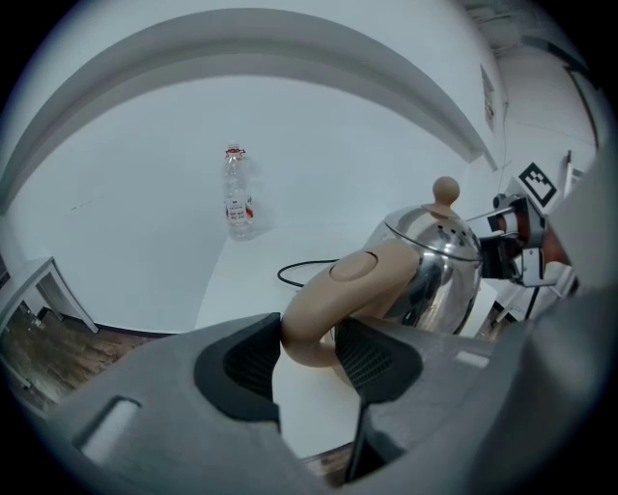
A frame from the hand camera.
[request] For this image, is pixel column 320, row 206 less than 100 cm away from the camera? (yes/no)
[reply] yes
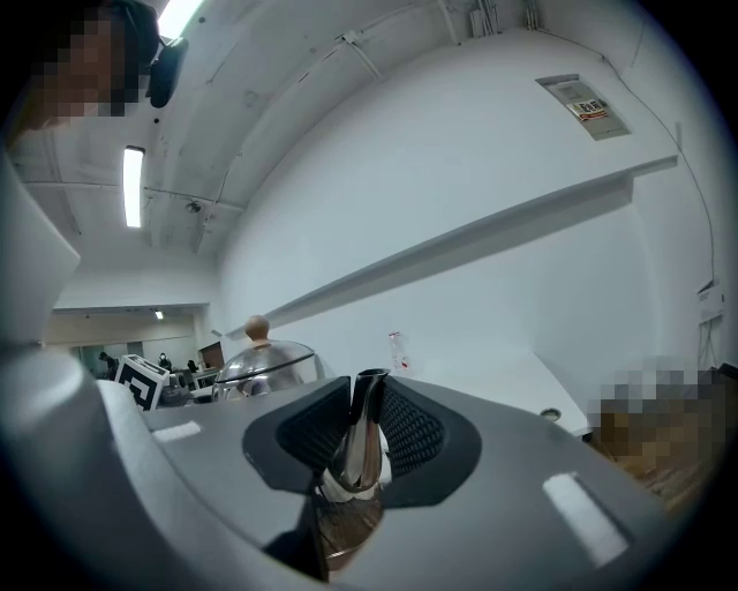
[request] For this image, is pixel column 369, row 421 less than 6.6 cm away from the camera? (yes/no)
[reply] no
